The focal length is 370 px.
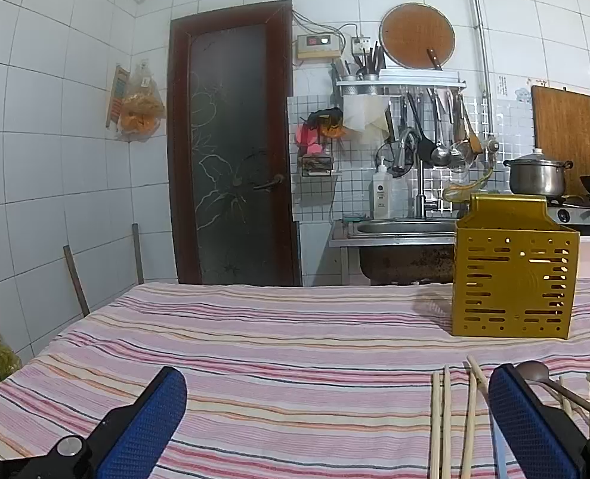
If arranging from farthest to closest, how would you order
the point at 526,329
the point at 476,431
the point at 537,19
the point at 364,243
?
1. the point at 537,19
2. the point at 364,243
3. the point at 526,329
4. the point at 476,431

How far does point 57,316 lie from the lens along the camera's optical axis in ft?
4.047

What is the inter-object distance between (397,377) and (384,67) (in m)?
1.599

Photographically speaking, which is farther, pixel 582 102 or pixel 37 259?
pixel 582 102

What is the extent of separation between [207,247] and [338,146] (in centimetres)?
82.6

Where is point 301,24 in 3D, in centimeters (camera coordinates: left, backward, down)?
(-0.6, -160.7, -106.5)

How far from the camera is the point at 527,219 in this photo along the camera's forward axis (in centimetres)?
41.3

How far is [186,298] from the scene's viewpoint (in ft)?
1.894

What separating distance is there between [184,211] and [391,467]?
1.782 metres

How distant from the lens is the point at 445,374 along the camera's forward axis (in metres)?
0.309

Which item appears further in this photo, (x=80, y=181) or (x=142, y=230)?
(x=142, y=230)

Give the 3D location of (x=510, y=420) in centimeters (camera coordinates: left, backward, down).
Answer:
(-5.8, -7.9, 4.9)

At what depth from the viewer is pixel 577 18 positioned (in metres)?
1.366

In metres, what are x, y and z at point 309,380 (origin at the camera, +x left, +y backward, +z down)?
(-0.012, -0.330, 0.133)

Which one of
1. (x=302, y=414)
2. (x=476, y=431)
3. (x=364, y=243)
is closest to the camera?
(x=476, y=431)

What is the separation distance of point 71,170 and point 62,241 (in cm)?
30.8

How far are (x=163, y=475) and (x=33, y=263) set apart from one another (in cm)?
128.7

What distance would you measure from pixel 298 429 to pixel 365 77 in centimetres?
158.6

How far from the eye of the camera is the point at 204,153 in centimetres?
179.3

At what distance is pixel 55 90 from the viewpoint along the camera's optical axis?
47.26 inches

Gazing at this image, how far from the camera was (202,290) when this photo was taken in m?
0.619

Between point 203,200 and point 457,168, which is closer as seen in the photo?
point 457,168

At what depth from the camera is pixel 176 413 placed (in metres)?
0.097
